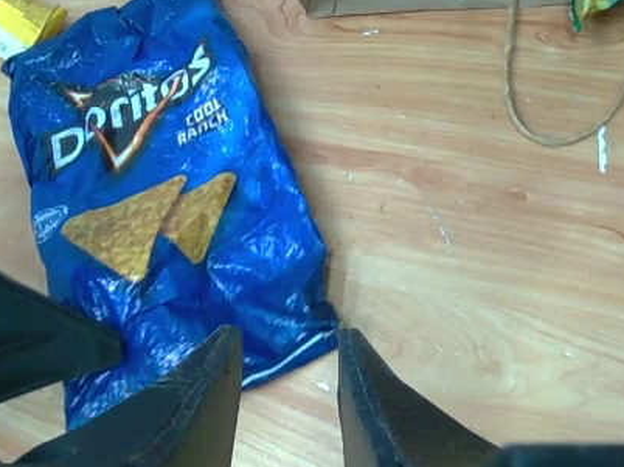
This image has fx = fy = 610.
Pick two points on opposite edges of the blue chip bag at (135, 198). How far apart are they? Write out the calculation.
Actual span: about 16.0 cm
Edge pixels: (33, 223), (289, 163)
Span in pixels = sqrt((289 - 33)^2 + (223 - 163)^2) = 263 px
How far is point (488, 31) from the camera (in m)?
0.348
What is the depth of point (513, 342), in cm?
29.0
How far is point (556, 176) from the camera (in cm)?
30.9
